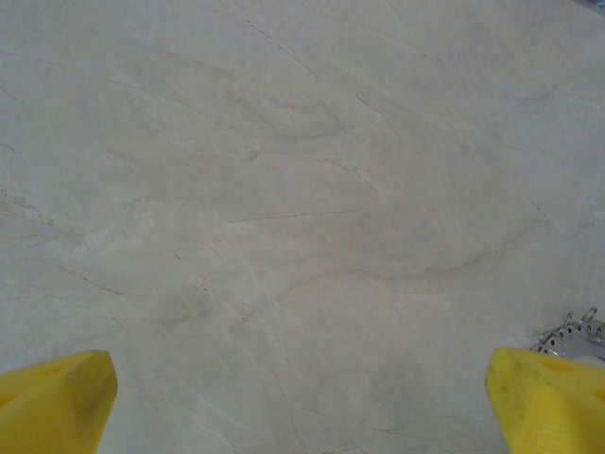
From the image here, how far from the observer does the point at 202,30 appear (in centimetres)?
27.4

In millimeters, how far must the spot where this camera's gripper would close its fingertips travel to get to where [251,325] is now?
157

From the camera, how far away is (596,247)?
34.7 centimetres

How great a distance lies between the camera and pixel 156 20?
265mm

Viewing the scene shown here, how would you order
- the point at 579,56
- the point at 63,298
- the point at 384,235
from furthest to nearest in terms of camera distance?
the point at 579,56
the point at 384,235
the point at 63,298

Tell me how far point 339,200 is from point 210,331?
5.12 inches

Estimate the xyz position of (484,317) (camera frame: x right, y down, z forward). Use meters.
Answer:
(0.151, 0.072, 0.296)

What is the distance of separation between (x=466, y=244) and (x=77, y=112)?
30.3cm

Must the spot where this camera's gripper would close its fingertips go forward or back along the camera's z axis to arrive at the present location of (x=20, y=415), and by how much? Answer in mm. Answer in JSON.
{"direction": "back", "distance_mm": 29}

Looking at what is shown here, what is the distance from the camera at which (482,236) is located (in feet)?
1.020

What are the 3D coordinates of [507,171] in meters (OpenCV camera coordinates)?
(0.190, -0.051, 0.333)

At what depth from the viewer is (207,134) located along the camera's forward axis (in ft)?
0.853

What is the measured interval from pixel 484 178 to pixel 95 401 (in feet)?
1.080

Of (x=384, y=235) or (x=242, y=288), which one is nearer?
(x=242, y=288)

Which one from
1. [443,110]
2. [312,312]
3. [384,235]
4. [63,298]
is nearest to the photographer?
[63,298]

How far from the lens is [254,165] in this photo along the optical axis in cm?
26.5

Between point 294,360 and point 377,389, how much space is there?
65mm

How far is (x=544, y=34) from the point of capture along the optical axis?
384mm

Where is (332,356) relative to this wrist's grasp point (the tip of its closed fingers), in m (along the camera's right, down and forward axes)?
(0.023, 0.053, 0.162)

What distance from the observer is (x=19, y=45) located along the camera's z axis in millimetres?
236

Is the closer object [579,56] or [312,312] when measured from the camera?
[312,312]

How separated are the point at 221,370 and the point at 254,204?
11.1cm

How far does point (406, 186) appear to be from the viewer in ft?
0.980

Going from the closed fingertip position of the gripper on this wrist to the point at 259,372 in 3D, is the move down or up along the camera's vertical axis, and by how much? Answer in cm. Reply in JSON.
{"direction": "down", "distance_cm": 5.8}

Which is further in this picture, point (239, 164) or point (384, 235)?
point (384, 235)

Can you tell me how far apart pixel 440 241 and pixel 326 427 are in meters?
0.164

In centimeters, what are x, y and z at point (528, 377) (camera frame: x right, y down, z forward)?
(5.0, 3.2, 7.8)
